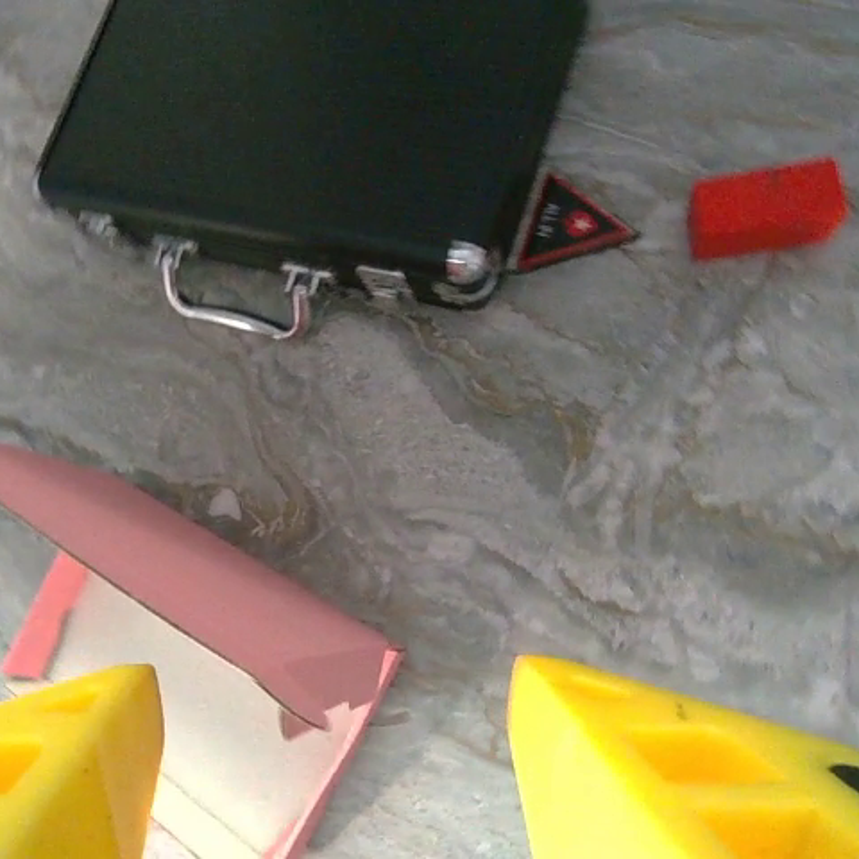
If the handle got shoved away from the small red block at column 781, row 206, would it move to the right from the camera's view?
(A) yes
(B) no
B

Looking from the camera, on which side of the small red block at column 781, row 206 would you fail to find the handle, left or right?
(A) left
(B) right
B

